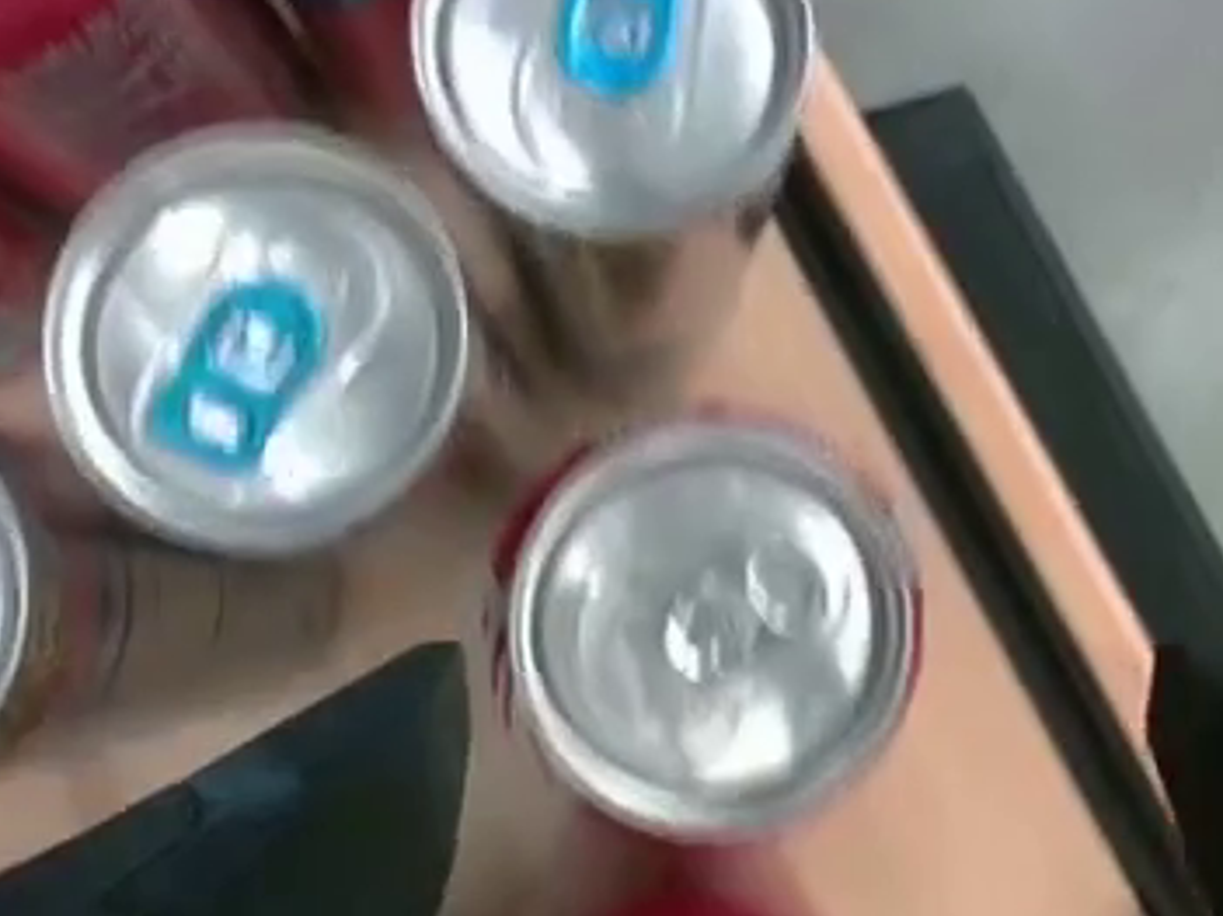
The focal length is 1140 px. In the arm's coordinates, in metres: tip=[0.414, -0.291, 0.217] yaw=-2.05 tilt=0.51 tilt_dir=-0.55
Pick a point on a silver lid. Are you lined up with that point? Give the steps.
Silver lid: pixel (611, 8)
Spot straight below the gripper: (797, 694)
Offset right in the picture ≈ -0.026 m
Offset up in the picture ≈ 0.088 m
Picture right, in the arm's axes = (cos(yaw), sin(yaw)) = (cos(-2.05), sin(-2.05)) = (-0.461, -0.887)
Picture up, in the arm's axes = (-sin(yaw), cos(yaw)) = (0.887, -0.461)
Move = offset right × picture right + offset up × picture up = -0.026 × (-0.461, -0.887) + 0.088 × (0.887, -0.461) = (0.090, -0.018) m
Target = tip + move = (0.414, -0.291) + (0.090, -0.018) = (0.504, -0.309) m
Length of the move = √(0.090² + (-0.018)²) = 0.092 m
Lined up (within 0.02 m)? 0.092 ≥ 0.02, so no
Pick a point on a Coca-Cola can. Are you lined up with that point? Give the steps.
Coca-Cola can: pixel (705, 621)
Spot straight below the gripper: (797, 694)
Offset right in the picture ≈ -0.013 m
Offset up in the picture ≈ 0.009 m
Picture right, in the arm's axes = (cos(yaw), sin(yaw)) = (cos(-2.05), sin(-2.05)) = (-0.461, -0.887)
Picture up, in the arm's axes = (-sin(yaw), cos(yaw)) = (0.887, -0.461)
Move = offset right × picture right + offset up × picture up = -0.013 × (-0.461, -0.887) + 0.009 × (0.887, -0.461) = (0.014, 0.007) m
Target = tip + move = (0.414, -0.291) + (0.014, 0.007) = (0.428, -0.284) m
Length of the move = √(0.014² + 0.007²) = 0.016 m
Lined up (within 0.02 m)? 0.016 < 0.02, so yes
